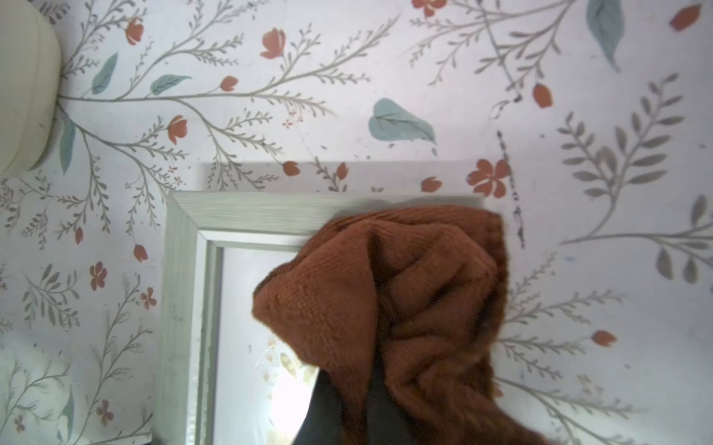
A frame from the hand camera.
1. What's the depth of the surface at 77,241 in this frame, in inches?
Its depth is about 6.7 in.
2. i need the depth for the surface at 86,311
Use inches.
Depth: 6.5 in.
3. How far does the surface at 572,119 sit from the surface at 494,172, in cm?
Just about 3.4 cm.
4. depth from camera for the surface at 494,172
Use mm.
Close to 106 mm.
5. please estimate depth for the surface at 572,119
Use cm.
The camera is 9.9 cm from the surface at 572,119.
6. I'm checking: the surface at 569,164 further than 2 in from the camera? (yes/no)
Yes.
